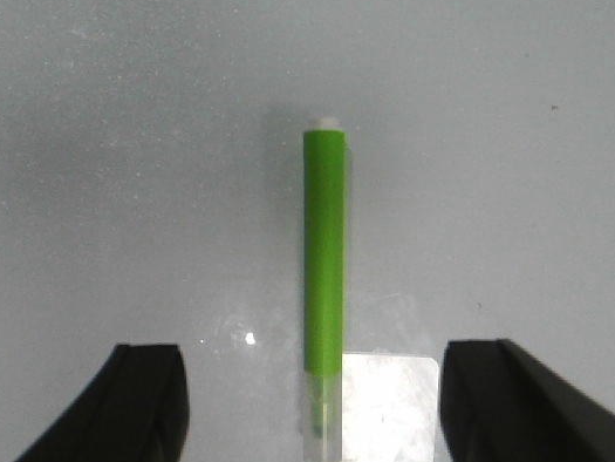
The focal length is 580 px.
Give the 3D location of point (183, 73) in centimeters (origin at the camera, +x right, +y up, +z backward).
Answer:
(-4.8, 6.1, -22.4)

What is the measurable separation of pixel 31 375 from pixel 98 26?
5.41 inches

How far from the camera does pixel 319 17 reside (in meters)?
0.226

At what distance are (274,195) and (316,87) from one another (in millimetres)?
45

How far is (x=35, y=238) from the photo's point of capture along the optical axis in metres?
0.223

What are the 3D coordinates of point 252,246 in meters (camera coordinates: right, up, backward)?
(-0.022, -0.006, -0.229)

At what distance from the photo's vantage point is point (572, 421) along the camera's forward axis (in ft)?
0.266

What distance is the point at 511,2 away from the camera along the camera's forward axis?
0.757ft

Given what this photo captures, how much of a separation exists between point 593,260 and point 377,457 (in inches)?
4.66

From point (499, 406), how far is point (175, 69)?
179 mm

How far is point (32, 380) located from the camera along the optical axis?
226 mm

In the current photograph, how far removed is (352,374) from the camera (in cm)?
23.3

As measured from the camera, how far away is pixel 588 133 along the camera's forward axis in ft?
0.770

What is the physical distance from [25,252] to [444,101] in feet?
0.572

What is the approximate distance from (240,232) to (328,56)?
0.253ft

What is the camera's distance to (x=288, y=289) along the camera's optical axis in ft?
0.755

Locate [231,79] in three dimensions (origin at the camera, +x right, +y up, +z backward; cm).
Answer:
(-3.0, 5.9, -22.5)

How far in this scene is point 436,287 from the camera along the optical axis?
0.234 m
